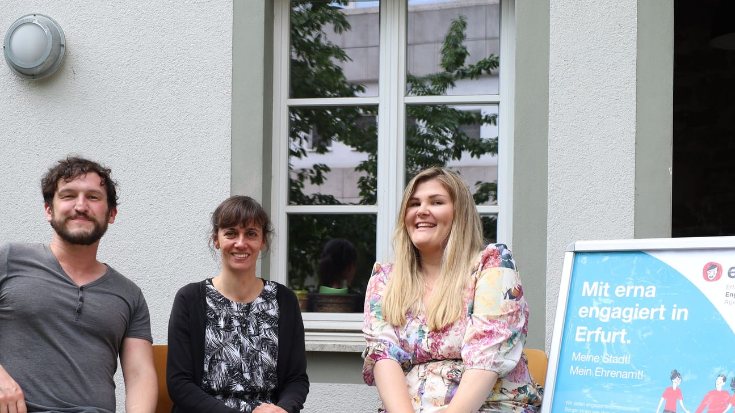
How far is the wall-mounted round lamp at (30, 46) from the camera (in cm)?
382.2
